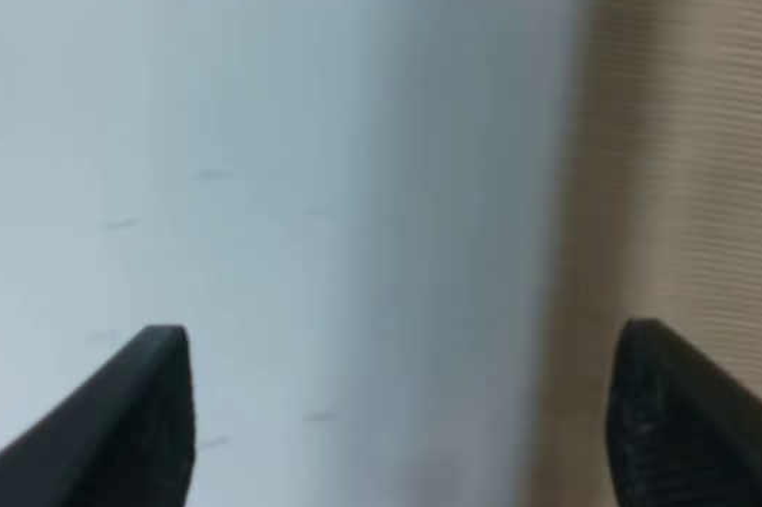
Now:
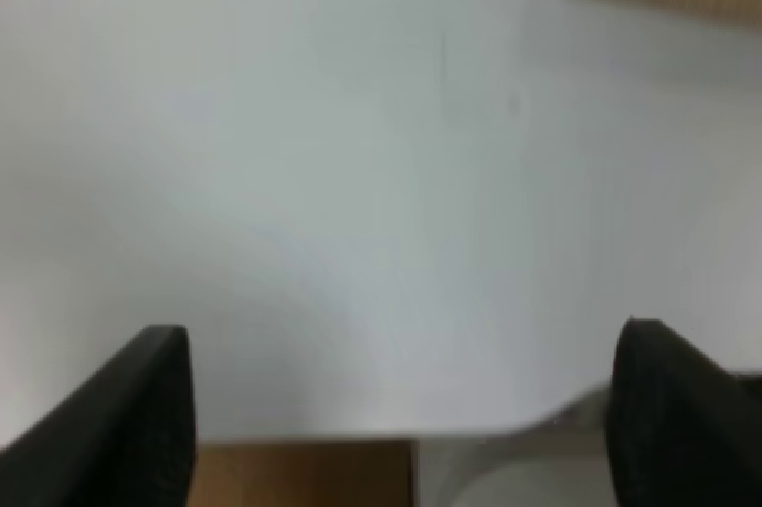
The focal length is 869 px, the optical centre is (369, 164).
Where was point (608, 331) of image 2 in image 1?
out of view
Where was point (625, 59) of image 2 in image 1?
out of view
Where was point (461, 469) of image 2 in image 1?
out of view
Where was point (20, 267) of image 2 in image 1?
out of view
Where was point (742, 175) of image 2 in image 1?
out of view
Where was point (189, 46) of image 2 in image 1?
out of view
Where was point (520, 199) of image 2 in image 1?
out of view
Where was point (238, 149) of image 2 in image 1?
out of view
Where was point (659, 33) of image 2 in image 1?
out of view
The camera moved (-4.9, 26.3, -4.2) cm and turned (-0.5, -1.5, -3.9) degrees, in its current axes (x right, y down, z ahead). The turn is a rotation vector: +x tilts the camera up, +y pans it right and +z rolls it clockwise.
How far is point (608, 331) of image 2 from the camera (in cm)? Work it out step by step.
Same point in image 1: out of view, so can't triangulate
Depth ≈ 38.4 cm
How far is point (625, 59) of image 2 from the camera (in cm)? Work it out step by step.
Same point in image 1: out of view, so can't triangulate
Depth ≈ 36.3 cm
